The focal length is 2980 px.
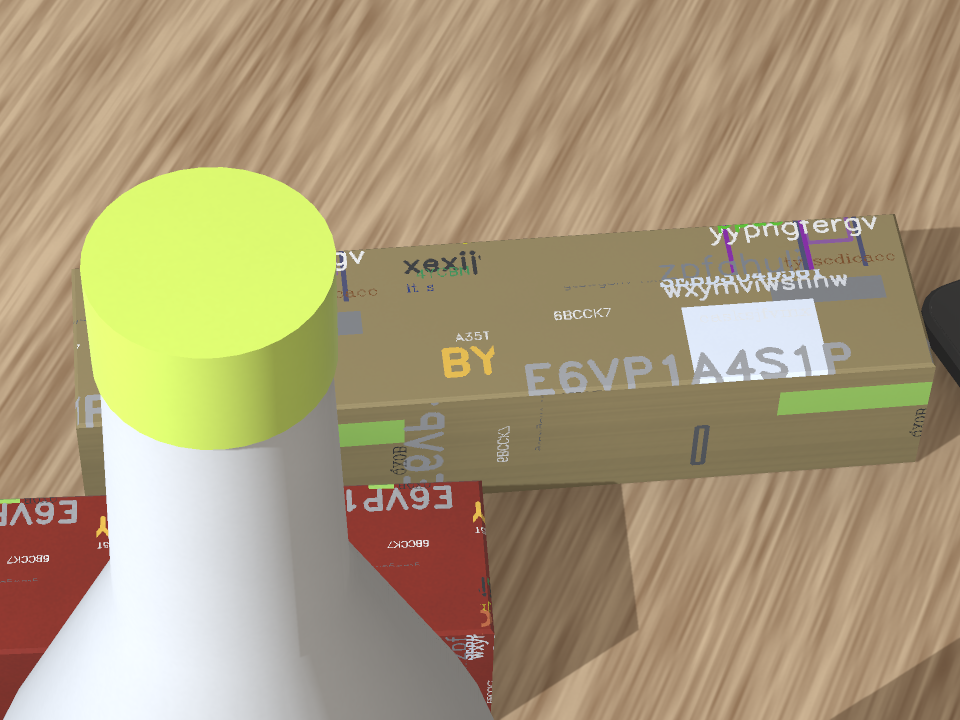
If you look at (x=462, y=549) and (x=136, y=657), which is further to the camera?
(x=462, y=549)

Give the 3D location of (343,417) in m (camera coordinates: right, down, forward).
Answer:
(-0.031, 0.013, 0.677)

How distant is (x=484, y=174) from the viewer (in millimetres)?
772

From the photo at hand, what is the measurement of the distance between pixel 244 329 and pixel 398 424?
1.109 feet

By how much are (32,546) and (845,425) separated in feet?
0.629

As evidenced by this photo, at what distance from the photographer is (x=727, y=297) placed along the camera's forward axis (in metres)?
0.697

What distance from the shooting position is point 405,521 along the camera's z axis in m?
0.654

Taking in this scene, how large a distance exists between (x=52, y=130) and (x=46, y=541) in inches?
6.47

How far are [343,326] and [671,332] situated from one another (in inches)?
2.99

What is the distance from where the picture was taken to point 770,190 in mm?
770

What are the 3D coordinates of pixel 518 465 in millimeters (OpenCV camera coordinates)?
(9, 25, 698)

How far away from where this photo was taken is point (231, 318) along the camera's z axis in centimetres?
34.4

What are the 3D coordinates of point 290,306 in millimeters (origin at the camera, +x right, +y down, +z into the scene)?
(-22, -6, 346)

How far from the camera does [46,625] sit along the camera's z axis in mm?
634

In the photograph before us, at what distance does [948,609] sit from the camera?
2.255 ft

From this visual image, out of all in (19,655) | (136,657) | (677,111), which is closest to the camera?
(136,657)

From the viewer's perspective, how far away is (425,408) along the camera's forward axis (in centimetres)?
67.7

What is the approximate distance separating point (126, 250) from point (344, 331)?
13.29 inches

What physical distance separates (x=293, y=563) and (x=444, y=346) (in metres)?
0.311

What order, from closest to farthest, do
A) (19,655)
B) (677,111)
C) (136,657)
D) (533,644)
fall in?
(136,657) < (19,655) < (533,644) < (677,111)

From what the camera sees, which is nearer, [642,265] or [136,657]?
[136,657]

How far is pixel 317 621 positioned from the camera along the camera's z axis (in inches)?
15.32
